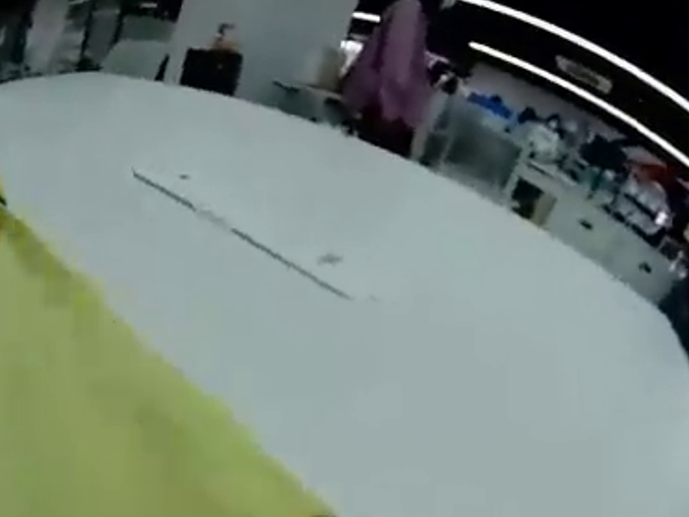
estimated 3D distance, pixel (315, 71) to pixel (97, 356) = 254.4 cm.
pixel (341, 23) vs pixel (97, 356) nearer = Pixel (97, 356).
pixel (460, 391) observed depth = 21.8 cm.
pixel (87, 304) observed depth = 18.3 cm.
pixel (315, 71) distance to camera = 235.7 cm.
